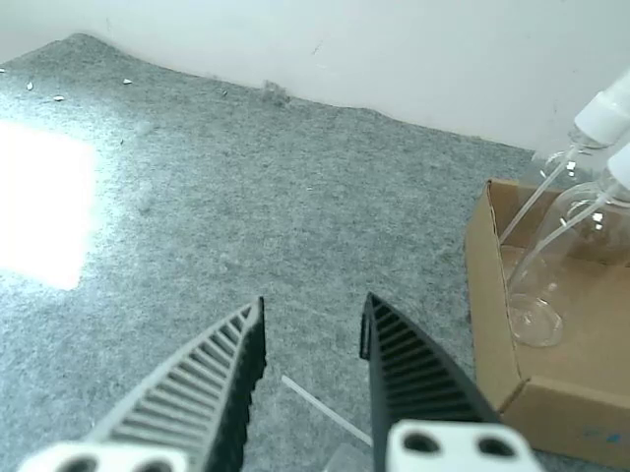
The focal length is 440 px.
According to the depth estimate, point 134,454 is 70 mm from the camera.
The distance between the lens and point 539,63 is 474 mm.
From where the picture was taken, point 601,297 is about 369 mm away.
